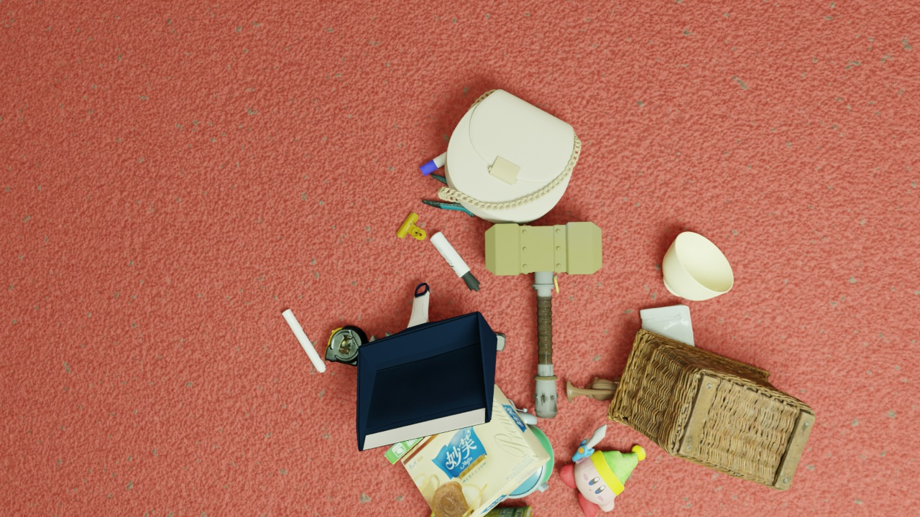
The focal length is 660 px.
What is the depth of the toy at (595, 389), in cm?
112.2
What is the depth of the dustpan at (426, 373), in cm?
108.4
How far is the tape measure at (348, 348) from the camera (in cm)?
118.9
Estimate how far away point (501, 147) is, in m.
1.080
